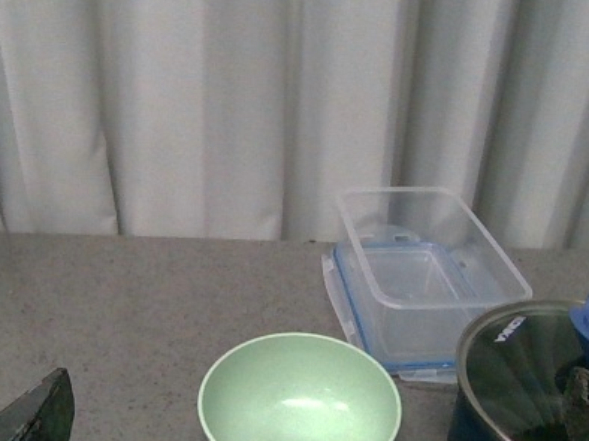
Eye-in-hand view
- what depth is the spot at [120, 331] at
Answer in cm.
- I'd say 54.3 cm.
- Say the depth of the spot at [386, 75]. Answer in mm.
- 610 mm, roughly.
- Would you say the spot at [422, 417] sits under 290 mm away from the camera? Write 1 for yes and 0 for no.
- 0
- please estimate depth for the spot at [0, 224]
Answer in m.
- I'd estimate 0.700 m.
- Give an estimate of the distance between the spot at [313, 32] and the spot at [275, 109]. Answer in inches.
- Around 3.4 in, point to point.
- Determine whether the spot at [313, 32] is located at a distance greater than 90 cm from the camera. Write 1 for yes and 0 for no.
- 0
